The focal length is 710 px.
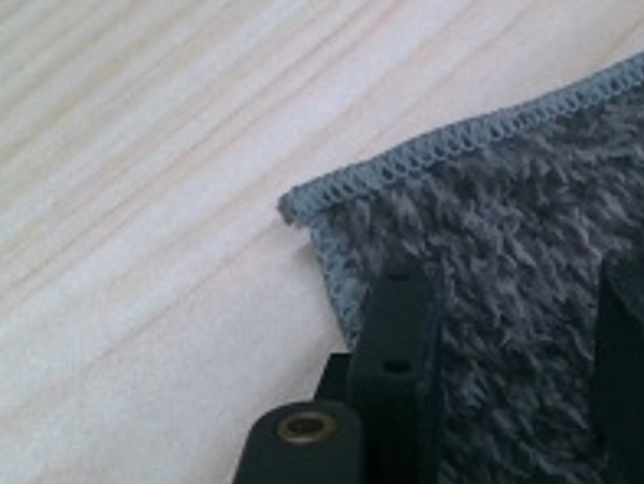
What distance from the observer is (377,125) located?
13.5 cm

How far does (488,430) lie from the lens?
92 mm

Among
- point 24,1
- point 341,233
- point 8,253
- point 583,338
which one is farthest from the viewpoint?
point 24,1

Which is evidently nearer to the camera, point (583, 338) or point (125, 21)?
point (583, 338)

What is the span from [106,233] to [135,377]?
0.090 ft

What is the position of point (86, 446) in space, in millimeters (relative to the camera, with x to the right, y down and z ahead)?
(-36, 33, 120)

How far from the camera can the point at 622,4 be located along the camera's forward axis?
0.450ft

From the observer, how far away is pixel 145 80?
0.147 m

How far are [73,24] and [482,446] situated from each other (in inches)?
4.60

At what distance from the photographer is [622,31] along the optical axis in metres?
0.135

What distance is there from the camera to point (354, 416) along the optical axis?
71 mm

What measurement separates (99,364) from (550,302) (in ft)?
0.244

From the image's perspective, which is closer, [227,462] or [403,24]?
[227,462]

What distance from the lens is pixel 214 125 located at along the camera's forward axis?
0.460ft

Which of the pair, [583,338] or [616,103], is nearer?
[583,338]

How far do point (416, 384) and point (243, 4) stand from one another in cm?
10.2

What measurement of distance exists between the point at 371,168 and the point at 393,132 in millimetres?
17

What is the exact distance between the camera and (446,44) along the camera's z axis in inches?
5.50

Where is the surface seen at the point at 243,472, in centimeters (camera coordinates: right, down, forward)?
(-0.7, 2.0, 6.4)

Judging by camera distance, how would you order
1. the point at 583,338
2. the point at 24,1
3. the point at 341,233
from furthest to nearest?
the point at 24,1, the point at 341,233, the point at 583,338

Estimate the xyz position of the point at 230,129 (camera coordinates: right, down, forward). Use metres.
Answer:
(-0.016, -0.021, 0.139)

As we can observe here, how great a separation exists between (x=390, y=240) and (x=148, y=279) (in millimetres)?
46

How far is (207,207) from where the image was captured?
13.4 cm
